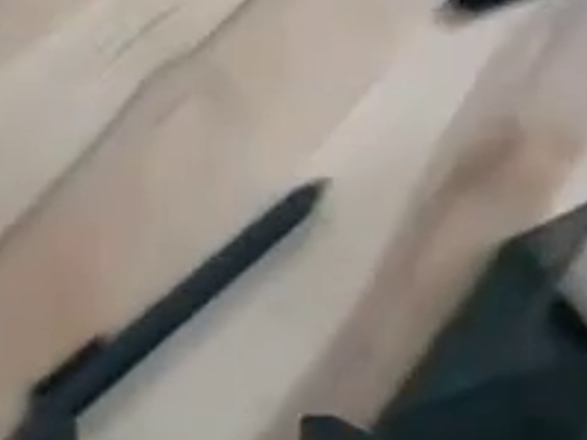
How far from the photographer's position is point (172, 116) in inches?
12.54

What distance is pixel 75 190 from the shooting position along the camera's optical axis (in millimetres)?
285

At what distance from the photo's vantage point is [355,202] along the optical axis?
13.78 inches

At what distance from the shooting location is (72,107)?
297 millimetres

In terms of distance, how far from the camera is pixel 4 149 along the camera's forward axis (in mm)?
277

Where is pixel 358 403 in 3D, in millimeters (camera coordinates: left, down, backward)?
(-19, 59, -314)

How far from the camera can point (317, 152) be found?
349 millimetres

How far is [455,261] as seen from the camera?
0.366m

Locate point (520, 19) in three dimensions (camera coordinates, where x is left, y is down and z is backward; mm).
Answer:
(-96, -87, -454)

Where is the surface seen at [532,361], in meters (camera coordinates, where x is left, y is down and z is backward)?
(-0.083, 0.051, -0.361)

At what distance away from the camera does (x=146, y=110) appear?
0.313 metres

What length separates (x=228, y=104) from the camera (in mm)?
334
